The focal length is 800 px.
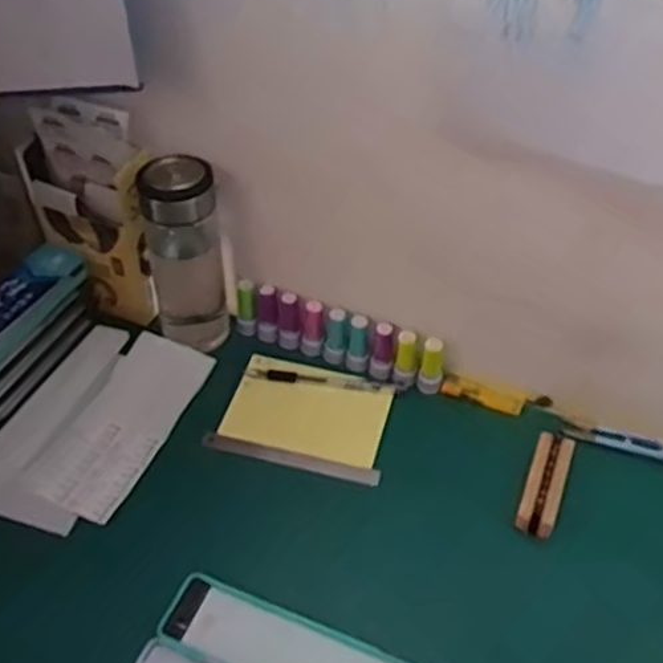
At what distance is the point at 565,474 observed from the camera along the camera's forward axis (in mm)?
688

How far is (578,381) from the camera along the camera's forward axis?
29.04 inches

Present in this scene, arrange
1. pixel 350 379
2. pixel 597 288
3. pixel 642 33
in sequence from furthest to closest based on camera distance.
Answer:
1. pixel 350 379
2. pixel 597 288
3. pixel 642 33

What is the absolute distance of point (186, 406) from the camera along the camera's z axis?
0.76 metres

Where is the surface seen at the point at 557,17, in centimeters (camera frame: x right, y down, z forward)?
(15.1, -21.0, 52.7)

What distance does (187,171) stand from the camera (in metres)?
0.71

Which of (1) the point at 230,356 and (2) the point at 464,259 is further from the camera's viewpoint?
(1) the point at 230,356

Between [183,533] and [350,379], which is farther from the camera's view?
[350,379]

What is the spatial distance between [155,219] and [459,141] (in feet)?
0.90

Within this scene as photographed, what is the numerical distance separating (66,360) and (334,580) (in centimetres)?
34.0

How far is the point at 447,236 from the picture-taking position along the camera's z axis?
2.280ft

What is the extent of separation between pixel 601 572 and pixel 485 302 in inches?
10.60

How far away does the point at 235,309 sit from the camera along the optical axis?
83.2 centimetres

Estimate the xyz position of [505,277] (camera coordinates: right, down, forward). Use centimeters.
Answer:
(15.5, -4.8, 70.5)

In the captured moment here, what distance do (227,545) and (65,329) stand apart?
0.27 metres

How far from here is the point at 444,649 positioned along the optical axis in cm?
74.2

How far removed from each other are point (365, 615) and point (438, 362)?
0.24 metres

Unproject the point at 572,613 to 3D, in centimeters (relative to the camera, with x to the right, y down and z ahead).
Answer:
(22.1, 25.9, 73.2)

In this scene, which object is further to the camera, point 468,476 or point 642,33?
point 468,476

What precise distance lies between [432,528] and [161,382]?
0.962 feet

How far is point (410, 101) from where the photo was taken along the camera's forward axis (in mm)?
600

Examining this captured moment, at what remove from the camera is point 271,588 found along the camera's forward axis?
0.71 m

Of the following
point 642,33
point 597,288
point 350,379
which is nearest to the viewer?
point 642,33
